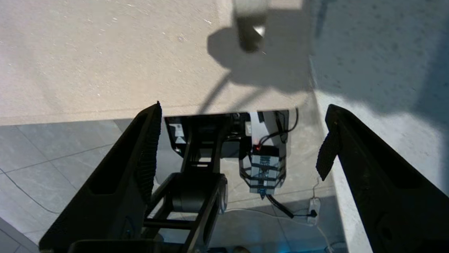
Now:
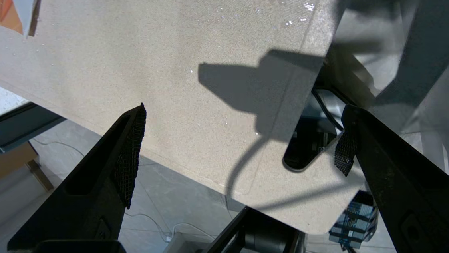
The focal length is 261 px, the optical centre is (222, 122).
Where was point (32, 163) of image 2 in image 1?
out of view
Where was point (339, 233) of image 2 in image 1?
[256, 184]
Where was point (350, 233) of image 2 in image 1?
[265, 183]
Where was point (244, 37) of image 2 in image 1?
[99, 13]
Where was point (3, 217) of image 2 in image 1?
out of view
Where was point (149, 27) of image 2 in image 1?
[18, 6]
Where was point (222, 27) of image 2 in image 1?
[81, 5]
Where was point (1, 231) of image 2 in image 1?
out of view
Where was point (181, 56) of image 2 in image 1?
[53, 30]
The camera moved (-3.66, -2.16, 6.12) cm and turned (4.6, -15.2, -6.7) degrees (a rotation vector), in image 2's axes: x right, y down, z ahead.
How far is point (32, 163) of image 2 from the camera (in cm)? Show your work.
Match in image 1: out of view, so can't triangulate
Depth by eye ~ 220.4 cm
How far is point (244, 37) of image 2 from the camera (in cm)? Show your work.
Match in image 1: (99, 13)
Lens distortion: small
With the camera's turn undone = (99, 13) rotated by (-4.6, 15.2, 6.7) degrees = (189, 36)
Shift in x = 189 - 244 = -55 px
Pixels from centre = 189 - 222 = -33 px
Depth = (focal length * move right - pixels from centre * move ahead) / shift = (261 * (-3.66) - (-33) * 6.12) / (-55) = (-955.26 - (-201.96)) / (-55) = -753.3 / (-55) = 13.7 cm
